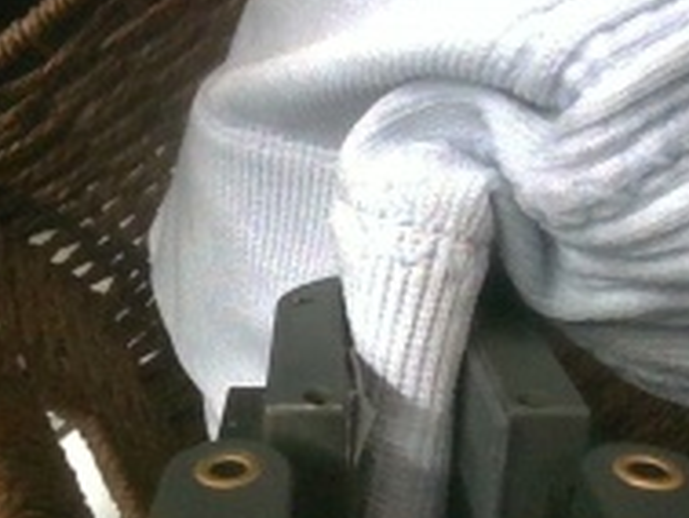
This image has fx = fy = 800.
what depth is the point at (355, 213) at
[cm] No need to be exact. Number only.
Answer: 9
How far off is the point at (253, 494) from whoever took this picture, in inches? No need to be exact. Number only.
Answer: 3
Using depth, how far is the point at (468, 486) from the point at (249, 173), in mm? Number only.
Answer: 60
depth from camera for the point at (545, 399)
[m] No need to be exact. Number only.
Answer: 0.08
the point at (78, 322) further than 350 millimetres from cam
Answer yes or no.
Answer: no
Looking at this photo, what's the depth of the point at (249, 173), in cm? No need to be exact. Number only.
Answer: 12
